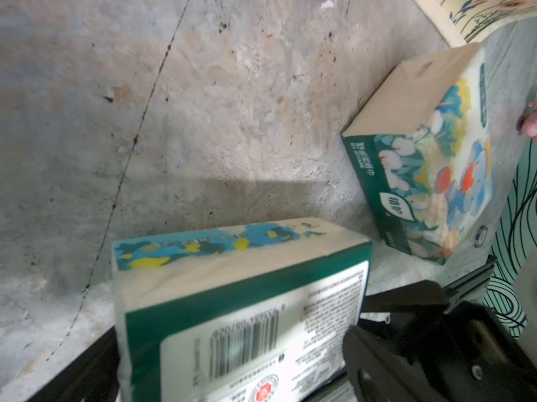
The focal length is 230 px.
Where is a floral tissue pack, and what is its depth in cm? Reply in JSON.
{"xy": [415, 140], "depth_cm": 13.9}
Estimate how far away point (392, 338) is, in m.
0.18
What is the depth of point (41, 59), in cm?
9.0
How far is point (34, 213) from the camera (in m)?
0.10
